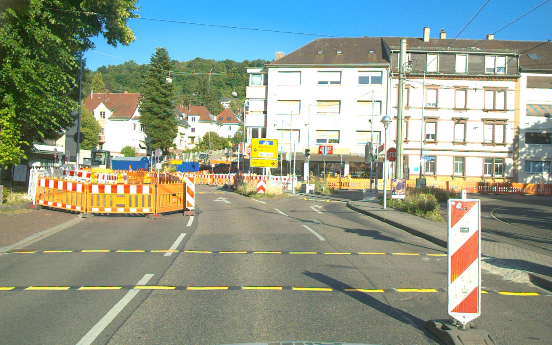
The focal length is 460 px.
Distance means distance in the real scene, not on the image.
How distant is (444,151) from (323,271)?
1721 inches

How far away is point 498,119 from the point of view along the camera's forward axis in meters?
47.5

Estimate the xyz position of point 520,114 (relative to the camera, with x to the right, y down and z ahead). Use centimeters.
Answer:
(2463, -536, 4762)

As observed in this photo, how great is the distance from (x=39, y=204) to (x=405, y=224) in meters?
12.0

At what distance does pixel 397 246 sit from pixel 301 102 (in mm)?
40167

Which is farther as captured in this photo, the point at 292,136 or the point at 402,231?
the point at 292,136

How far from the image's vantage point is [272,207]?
2003 centimetres

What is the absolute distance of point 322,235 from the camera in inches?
446

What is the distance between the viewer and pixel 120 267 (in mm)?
7438

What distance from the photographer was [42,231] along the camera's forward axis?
11.5 metres

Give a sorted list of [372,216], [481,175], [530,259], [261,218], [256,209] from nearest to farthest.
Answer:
[530,259], [261,218], [372,216], [256,209], [481,175]

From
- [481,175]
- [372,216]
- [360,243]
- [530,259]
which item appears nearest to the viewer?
[530,259]

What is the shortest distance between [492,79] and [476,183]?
40.7ft

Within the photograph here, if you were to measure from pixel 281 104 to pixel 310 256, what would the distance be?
138 ft

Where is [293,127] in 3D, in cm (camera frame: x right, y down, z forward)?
(140, -431, 4937)

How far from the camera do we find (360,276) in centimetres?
695

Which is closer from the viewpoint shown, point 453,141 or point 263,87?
point 453,141

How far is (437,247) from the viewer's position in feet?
32.4

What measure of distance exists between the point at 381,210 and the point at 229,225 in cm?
772

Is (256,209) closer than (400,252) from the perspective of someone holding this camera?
No

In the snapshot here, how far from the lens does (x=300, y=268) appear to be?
24.7ft

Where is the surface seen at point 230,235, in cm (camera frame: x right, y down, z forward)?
(-119, 149, 1095)

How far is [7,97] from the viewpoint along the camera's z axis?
16222mm
